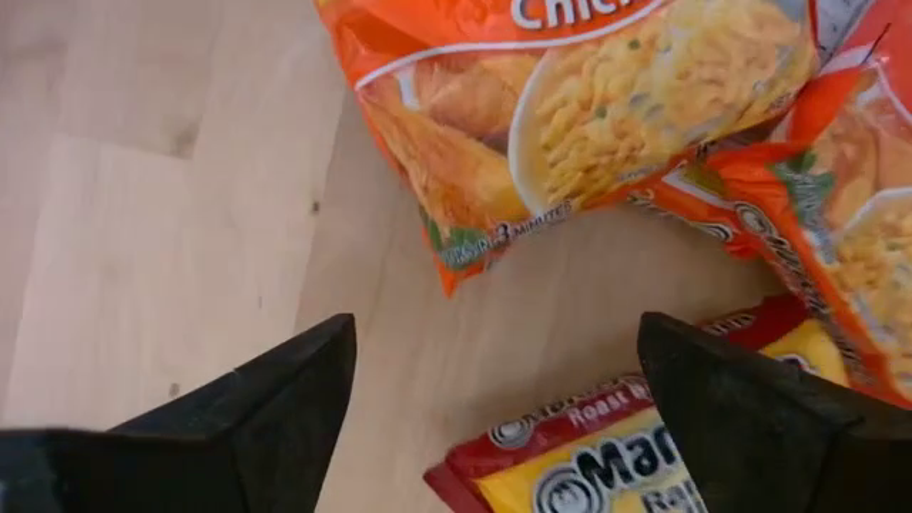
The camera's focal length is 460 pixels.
After turning this image 90 degrees to the right, is the red-and-yellow packet near (613,463) in the bottom or top half?
a: top
b: bottom
b: bottom
Which side of the image, right or left, is farther from the red-and-yellow packet near (613,463)?
a: left
b: right
a: left
In a y-up frame laid over the photo, is the y component of the offset vector from the red-and-yellow packet near (613,463) toward the orange packet near (572,121) positive or negative?
a: positive
b: negative
a: positive
If a loop walks image rows from top to bottom, which of the orange packet near (572,121) or the red-and-yellow packet near (613,463) does it hit first?
a: the red-and-yellow packet
b: the orange packet
b: the orange packet
